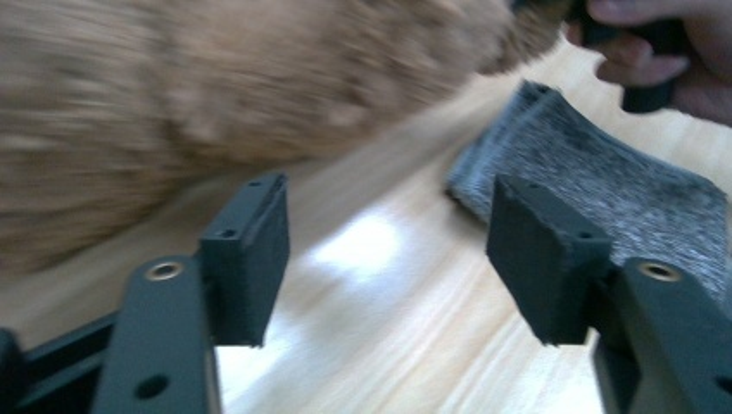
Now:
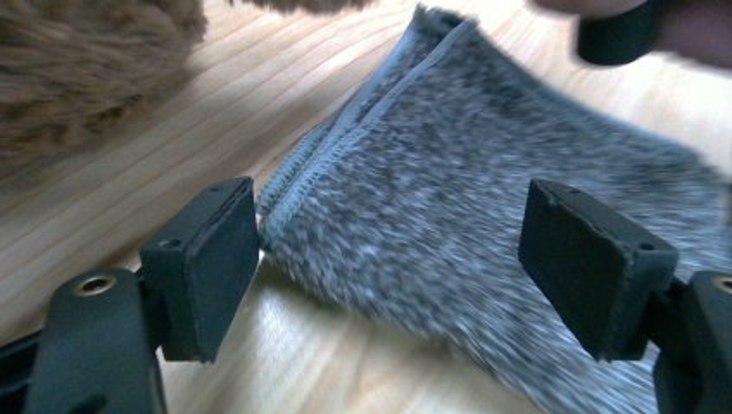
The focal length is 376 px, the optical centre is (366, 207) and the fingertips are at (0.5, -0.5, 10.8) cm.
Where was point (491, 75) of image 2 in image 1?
[568, 123]
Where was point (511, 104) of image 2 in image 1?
[582, 141]
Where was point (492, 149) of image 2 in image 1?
[573, 166]
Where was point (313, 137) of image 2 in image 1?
[474, 146]
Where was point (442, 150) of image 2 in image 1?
[544, 163]
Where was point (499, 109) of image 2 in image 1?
[573, 144]
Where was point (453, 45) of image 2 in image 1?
[544, 104]
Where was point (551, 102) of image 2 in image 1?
[607, 142]
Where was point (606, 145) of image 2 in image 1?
[646, 171]
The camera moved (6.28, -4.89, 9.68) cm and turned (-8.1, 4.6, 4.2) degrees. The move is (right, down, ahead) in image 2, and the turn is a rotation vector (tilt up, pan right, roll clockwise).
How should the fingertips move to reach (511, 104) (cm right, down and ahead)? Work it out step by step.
Same point in image 1: (582, 141)
Lens distortion: small, but the shift is too small to rely on once the turn is undone
Depth ~ 16.1 cm
Right of the camera = (x - centre x) * depth / focal length = (511 - 366) * 16.1 / 376 = 6.2 cm
Down from the camera = (y - centre y) * depth / focal length = (104 - 207) * 16.1 / 376 = -4.4 cm
From the fingertips = (right, down, depth) - fingertips = (6.2, -4.4, 16.1) - (0.5, -0.5, 10.8) = (5.7, -3.9, 5.3) cm
Between the fingers? no
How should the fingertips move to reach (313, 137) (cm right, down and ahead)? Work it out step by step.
Same point in image 1: (474, 146)
Lens distortion: small
With the camera's turn undone = (474, 146) rotated by (8.1, -4.6, -4.2) degrees = (438, 85)
Disparity in x = 438 - 313 = 125 px
Pixels from centre = 438 - 366 = 72 px
Depth = (focal length * move right - pixels from centre * move ahead) / disparity = (376 * 6.28 - 72 * 9.68) / 125 = (2361.28 - 696.96) / 125 = 1664.32 / 125 = 13.3 cm
Right of the camera = (x - centre x) * depth / focal length = (313 - 366) * 13.3 / 376 = -1.9 cm
Down from the camera = (y - centre y) * depth / focal length = (137 - 207) * 13.3 / 376 = -2.5 cm
From the fingertips = (right, down, depth) - fingertips = (-1.9, -2.5, 13.3) - (0.5, -0.5, 10.8) = (-2.4, -2.0, 2.5) cm
Between the fingers? no
